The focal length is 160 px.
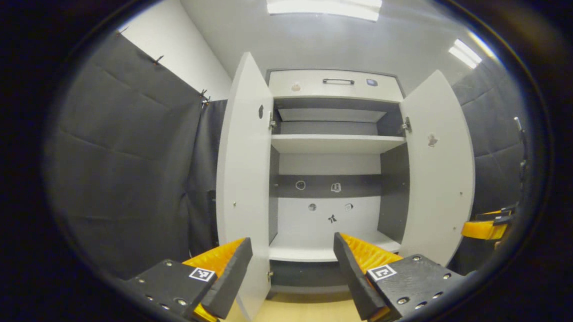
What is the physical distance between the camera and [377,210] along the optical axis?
649 mm

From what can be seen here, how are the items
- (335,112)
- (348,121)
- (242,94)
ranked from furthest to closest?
1. (348,121)
2. (335,112)
3. (242,94)

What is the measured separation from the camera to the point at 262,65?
6.761ft

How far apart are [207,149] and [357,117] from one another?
3.145 ft

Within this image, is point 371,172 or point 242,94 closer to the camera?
point 242,94

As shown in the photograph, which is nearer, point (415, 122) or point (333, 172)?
point (415, 122)

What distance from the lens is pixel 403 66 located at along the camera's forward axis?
1.22 m

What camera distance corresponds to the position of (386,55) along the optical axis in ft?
4.15

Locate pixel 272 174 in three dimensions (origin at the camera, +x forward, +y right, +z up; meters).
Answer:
(0.600, -0.052, -0.058)

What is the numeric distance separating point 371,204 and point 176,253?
1195mm

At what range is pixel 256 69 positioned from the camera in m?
0.35

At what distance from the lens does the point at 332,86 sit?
493mm

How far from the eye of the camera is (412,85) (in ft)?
3.38

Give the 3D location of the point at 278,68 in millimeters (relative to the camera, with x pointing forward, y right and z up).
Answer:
(533, -33, 415)

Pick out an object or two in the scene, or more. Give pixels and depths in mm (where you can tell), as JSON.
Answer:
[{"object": "shoe cabinet", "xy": [332, 175], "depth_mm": 709}, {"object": "top drawer", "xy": [334, 83], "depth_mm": 495}, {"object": "floor", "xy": [297, 318]}]

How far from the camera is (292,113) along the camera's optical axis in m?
0.66

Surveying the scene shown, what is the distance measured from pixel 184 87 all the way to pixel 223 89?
4.253 ft

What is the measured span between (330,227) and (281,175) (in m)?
0.37
